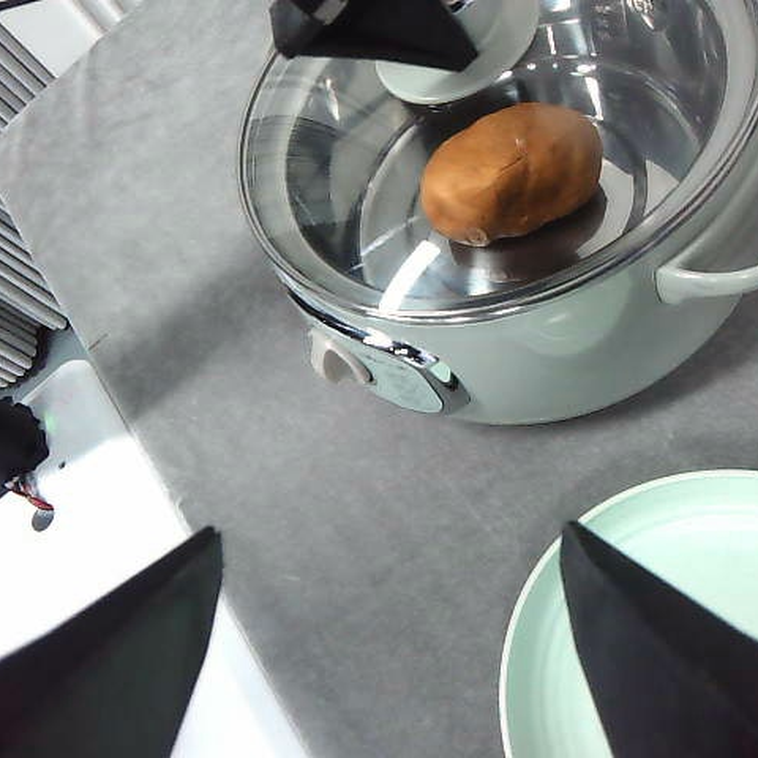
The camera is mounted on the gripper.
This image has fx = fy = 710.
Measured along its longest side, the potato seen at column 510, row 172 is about 94 mm.
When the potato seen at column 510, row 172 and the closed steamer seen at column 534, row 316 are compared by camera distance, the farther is the potato.
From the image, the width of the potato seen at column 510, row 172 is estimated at 63 mm.
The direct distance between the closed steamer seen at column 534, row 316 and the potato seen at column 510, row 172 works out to 98 mm.
